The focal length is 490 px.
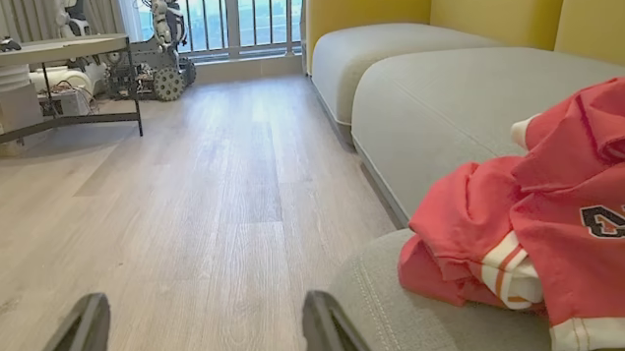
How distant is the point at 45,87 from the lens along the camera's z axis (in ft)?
8.00

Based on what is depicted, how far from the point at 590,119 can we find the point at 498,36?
1.85m

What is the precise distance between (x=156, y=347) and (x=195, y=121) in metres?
1.82

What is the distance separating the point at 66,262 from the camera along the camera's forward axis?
1.18m

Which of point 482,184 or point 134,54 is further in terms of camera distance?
point 134,54

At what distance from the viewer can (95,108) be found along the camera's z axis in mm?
2991

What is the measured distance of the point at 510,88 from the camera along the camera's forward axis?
1095 millimetres

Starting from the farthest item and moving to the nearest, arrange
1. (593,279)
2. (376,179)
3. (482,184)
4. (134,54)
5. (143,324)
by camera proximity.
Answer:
(134,54), (376,179), (143,324), (482,184), (593,279)

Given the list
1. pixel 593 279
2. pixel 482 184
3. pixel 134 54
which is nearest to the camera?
pixel 593 279

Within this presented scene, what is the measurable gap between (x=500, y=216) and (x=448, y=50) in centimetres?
138.8

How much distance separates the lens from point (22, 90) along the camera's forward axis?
85.99 inches

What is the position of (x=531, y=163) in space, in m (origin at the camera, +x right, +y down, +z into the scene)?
(0.136, -0.006, 0.351)

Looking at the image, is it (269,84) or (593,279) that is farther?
(269,84)

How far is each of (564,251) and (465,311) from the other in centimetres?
8.7

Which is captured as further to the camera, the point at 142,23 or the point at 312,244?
the point at 142,23

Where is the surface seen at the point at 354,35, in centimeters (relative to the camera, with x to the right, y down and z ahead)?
(17.1, -61.1, 234.4)

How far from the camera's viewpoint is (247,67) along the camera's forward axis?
3.69m

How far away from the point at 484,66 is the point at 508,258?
42.31 inches

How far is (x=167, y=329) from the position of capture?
913mm

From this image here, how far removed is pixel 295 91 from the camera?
3.06 meters

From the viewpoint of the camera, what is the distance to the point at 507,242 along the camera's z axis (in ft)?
1.13

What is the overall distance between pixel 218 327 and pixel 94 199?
89.6 centimetres

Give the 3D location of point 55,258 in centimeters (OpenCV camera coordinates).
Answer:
(-68.3, 21.9, 119.8)
